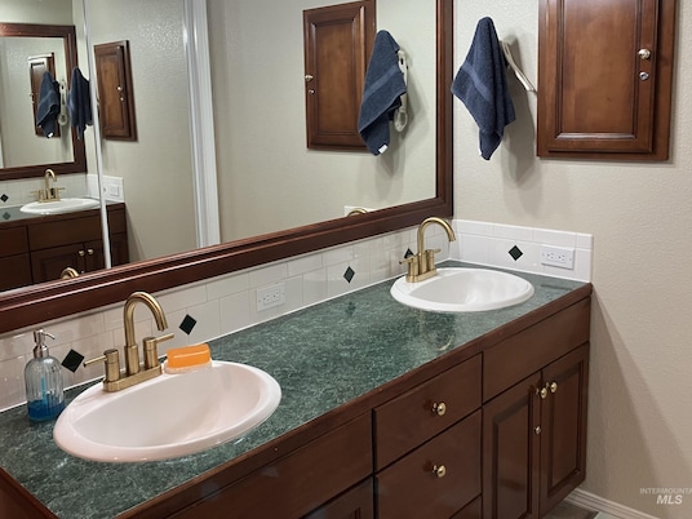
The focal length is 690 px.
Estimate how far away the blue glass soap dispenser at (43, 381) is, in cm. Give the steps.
Opposite edges: (38, 329), (48, 421)
True size: about 20.3 cm
Size in the image = sqrt((48 - 38)^2 + (421 - 329)^2) = 93 px
Depth = focal length * true size / size in the image = 690 * 20.3 / 93 = 150.6 cm
